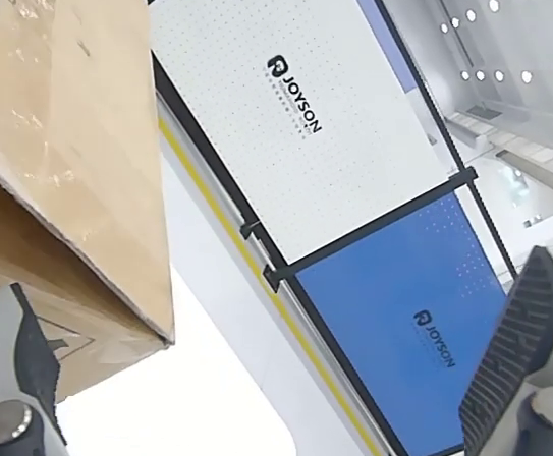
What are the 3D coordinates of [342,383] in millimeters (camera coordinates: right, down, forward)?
(362, 952, 2873)

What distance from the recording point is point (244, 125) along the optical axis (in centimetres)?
251.6

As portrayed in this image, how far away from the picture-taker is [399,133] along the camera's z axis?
243.1 centimetres

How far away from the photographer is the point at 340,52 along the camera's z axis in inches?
92.15

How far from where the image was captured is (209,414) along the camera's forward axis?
486 millimetres

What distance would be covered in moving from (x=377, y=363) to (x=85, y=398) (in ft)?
8.824

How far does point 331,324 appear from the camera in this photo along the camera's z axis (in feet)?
9.274

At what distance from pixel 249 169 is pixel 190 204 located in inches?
18.36

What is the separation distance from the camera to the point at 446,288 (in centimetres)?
263.0

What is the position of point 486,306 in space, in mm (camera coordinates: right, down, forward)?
(1109, 461, 2610)

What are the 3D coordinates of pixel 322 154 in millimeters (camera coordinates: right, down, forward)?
(208, -337, 2513)

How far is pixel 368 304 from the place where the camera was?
2750mm

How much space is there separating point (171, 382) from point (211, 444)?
71 mm

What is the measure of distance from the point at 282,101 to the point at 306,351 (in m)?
1.309

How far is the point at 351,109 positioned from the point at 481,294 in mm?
1205

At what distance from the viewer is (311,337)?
2.768 m

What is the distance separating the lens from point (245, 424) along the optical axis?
536 mm
